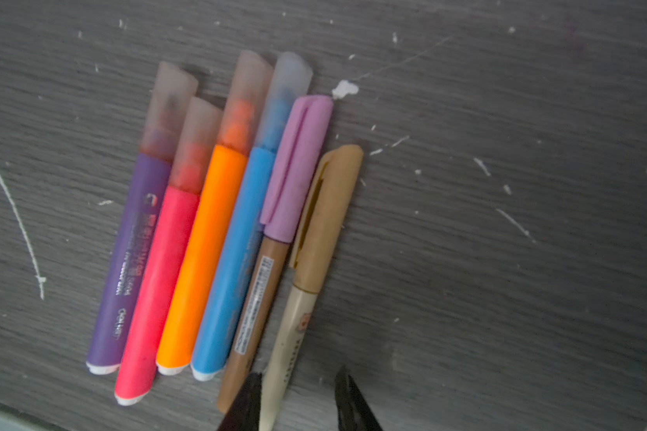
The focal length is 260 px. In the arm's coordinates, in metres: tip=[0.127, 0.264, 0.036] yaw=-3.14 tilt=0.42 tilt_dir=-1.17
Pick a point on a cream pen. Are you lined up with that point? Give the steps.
Cream pen: at (286, 348)
Where the gripper would land: (309, 346)
Offset right in the picture ~ -0.009 m
Offset up in the picture ~ 0.005 m
Picture right, in the arm's axes = (cos(yaw), sin(yaw)) = (cos(-3.14), sin(-3.14)) = (-1.000, -0.002)
Picture up, in the arm's axes = (-sin(yaw), cos(yaw)) = (0.002, -1.000)
Move = offset right * picture right + offset up * picture up = -0.009 * (-1.000, -0.002) + 0.005 * (0.002, -1.000) = (0.009, -0.005) m
Goal = tip + move = (0.127, 0.264) + (0.009, -0.005) = (0.136, 0.259) m
Distance to move = sqrt(0.009**2 + (-0.005)**2) = 0.010 m
Lined up (within 0.02 m)? 0.010 < 0.02, so yes
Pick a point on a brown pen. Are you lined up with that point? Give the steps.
Brown pen: at (254, 307)
Where the gripper would land: (309, 346)
Offset right in the picture ~ -0.023 m
Offset up in the picture ~ 0.021 m
Picture right, in the arm's axes = (cos(yaw), sin(yaw)) = (cos(-3.14), sin(-3.14)) = (-1.000, -0.002)
Picture up, in the arm's axes = (-sin(yaw), cos(yaw)) = (0.002, -1.000)
Move = offset right * picture right + offset up * picture up = -0.023 * (-1.000, -0.002) + 0.021 * (0.002, -1.000) = (0.023, -0.021) m
Goal = tip + move = (0.127, 0.264) + (0.023, -0.021) = (0.150, 0.243) m
Distance to move = sqrt(0.023**2 + (-0.021)**2) = 0.031 m
Lined up (within 0.02 m)? 0.031 >= 0.02, so no
